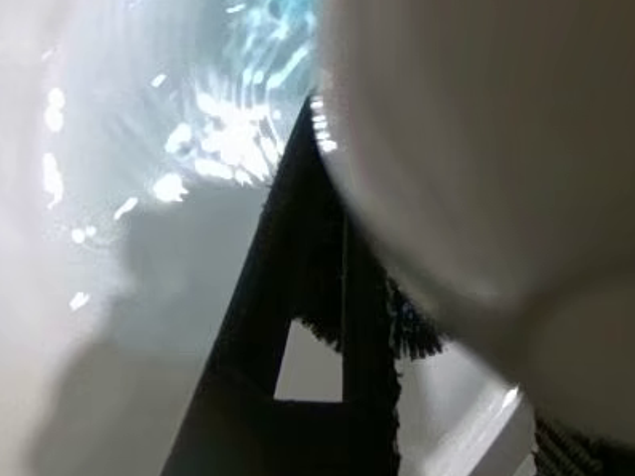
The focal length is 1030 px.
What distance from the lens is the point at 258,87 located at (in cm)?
48.8

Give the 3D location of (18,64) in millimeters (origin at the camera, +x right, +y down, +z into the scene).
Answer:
(-121, -72, 419)

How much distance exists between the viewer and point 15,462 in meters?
0.408

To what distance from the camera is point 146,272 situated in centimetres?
45.3

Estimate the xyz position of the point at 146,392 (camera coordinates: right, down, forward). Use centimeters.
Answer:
(-7.1, 6.3, 43.9)

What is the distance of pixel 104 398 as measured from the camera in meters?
0.431

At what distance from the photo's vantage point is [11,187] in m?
0.427

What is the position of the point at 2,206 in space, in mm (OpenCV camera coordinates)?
(-128, -14, 425)

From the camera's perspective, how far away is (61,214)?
0.440m

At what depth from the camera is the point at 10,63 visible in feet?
1.367

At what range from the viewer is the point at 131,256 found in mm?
452

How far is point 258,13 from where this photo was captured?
49.4cm
